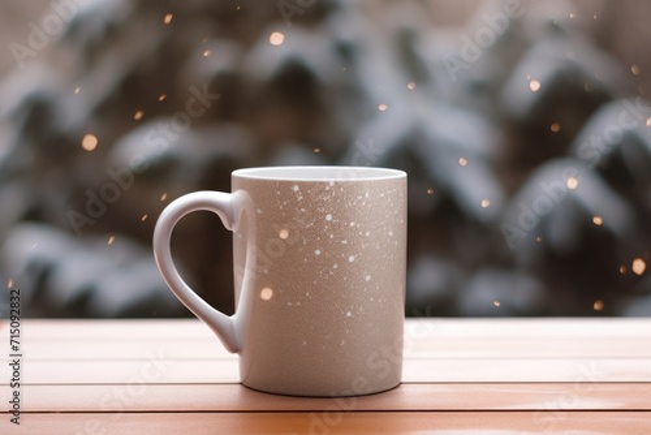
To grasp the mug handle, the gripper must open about 4.0 centimeters.
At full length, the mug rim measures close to 8.5 centimeters.
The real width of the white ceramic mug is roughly 9.7 centimeters.
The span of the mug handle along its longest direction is 7.4 centimeters.
